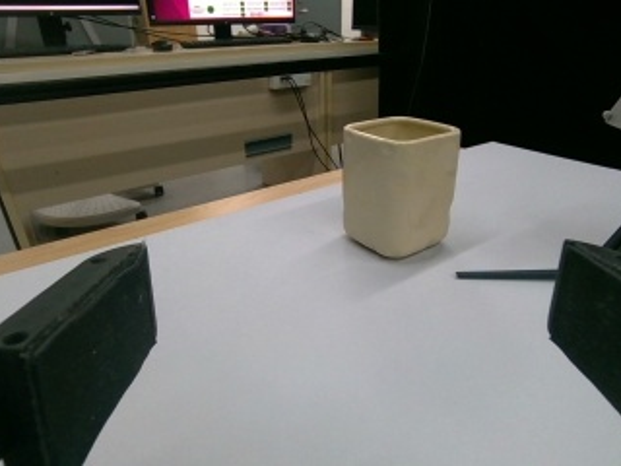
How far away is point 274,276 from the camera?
1.168 ft

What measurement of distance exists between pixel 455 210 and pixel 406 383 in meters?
0.27

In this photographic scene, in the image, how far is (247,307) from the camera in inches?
12.51

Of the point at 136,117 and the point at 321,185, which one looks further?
the point at 136,117

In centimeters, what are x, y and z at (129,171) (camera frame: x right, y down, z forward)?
(-62.0, -20.9, 143.0)

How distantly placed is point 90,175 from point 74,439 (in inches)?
58.60

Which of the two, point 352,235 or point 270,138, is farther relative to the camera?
point 270,138

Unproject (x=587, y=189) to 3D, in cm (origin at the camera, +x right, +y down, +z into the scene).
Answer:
(34.1, -5.4, 51.8)

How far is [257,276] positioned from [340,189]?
0.22 m

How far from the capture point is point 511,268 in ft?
1.17

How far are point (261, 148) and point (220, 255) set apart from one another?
4.350 feet

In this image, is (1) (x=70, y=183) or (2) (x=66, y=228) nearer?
(1) (x=70, y=183)

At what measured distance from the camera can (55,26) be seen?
1531mm

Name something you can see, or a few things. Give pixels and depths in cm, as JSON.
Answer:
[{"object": "brush handle", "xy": [505, 274], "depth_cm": 34.4}, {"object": "cup", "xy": [400, 185], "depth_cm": 33.7}]

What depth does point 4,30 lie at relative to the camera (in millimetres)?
1666

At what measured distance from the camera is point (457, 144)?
353 millimetres

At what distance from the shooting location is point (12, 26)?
1669 mm

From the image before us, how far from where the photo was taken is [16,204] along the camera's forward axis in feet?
4.20
